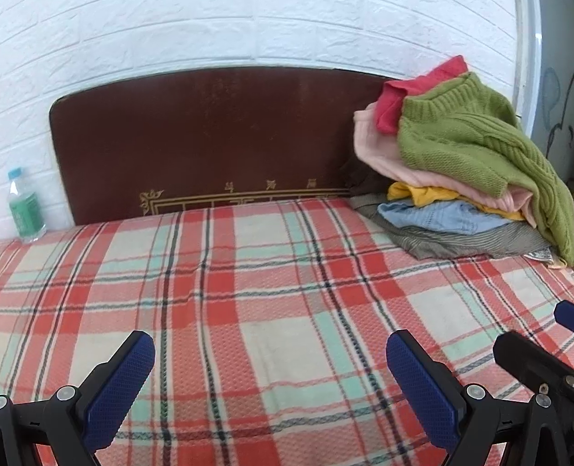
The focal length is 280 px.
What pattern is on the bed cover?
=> It has a plaid pattern of red, white, pale green and dark lines.
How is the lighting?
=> Bright and fairly even
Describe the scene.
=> A bed with a checked cover stands against a white brick wall, with a dark headboard behind it. Folded clothes are piled on the right, and a small bottle is on the left. Black and blue gripper parts show along the bottom edge.
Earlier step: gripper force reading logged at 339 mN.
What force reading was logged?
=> The logged gripper force reading was 339 mN.
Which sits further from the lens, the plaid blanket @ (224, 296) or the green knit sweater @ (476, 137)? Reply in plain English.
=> In terms of distance to the camera, between the green knit sweater @ (476, 137) and the plaid blanket @ (224, 296) the larger belongs to the green knit sweater.
